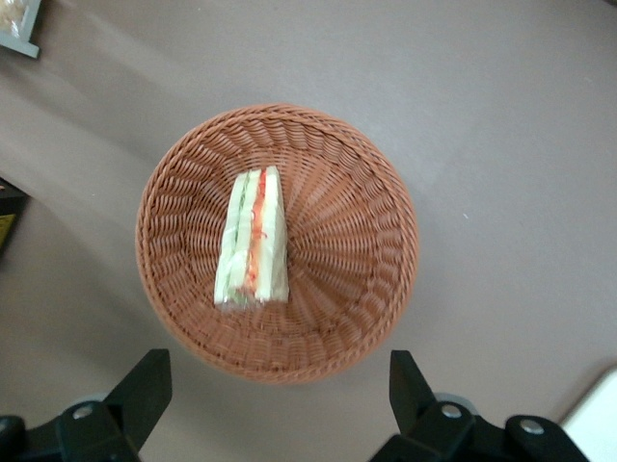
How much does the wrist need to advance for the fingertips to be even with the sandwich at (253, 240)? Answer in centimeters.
18cm.
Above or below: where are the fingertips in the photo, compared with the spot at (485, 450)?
Above.
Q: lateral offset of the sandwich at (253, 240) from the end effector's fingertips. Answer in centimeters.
Left: 4cm.
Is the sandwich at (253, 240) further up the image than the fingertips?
Yes.
